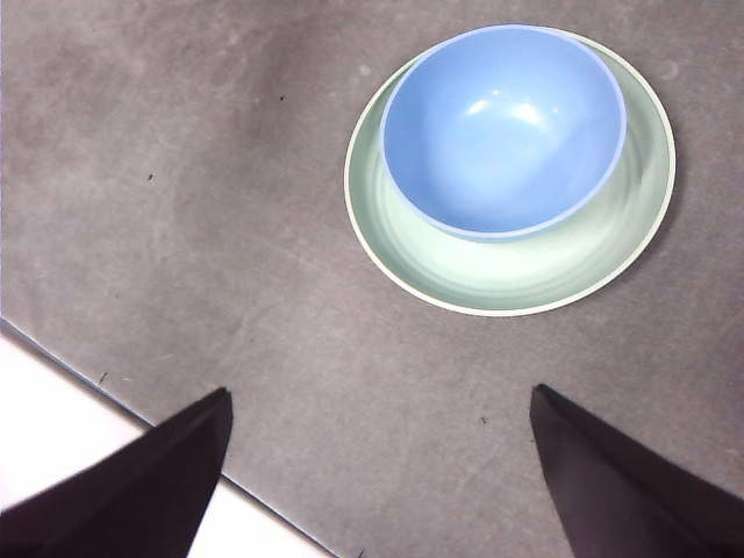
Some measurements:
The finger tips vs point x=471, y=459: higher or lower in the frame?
higher

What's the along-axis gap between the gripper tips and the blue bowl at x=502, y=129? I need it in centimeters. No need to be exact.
27

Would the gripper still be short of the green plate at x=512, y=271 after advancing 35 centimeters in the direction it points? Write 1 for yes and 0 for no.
0

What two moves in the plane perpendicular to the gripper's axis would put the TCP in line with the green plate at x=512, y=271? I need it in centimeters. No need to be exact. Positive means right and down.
+8, +4

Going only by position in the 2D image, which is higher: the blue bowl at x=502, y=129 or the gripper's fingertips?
the blue bowl at x=502, y=129

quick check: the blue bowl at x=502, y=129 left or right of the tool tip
right

